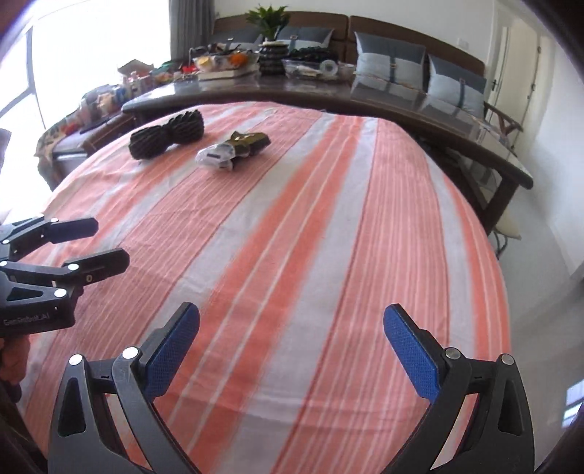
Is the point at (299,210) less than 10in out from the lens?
yes
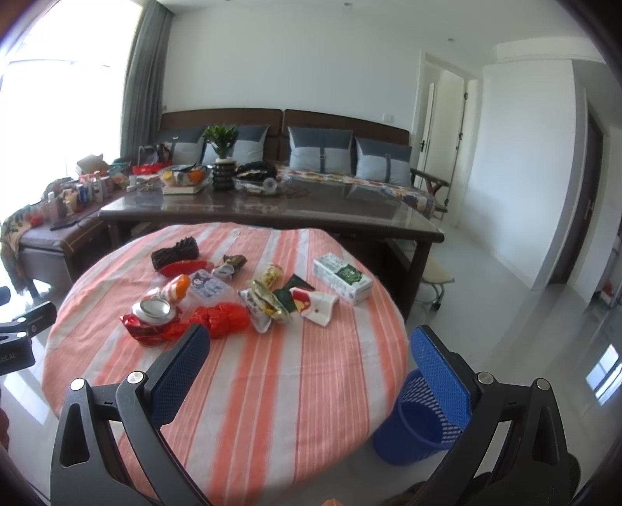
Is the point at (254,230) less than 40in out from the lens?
yes
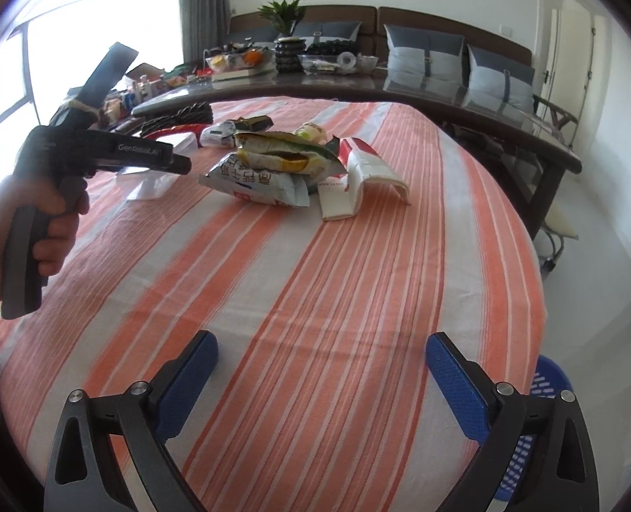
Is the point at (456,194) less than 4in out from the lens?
no
